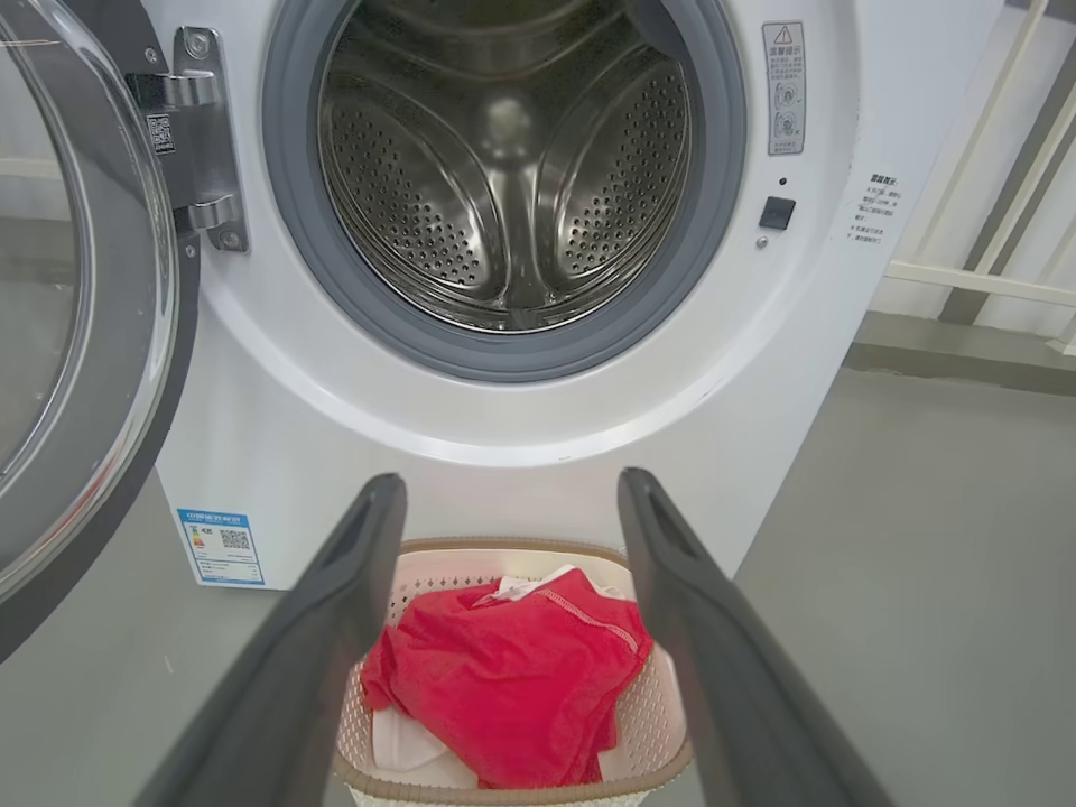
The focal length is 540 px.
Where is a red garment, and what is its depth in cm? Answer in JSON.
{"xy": [511, 674], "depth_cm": 41.9}
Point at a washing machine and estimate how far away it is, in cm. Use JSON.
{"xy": [283, 248], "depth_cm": 38.3}
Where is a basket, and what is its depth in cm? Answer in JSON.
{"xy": [442, 564], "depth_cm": 50.6}
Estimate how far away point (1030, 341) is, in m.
1.388
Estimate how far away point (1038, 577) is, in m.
0.724
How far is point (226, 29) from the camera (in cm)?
31.1
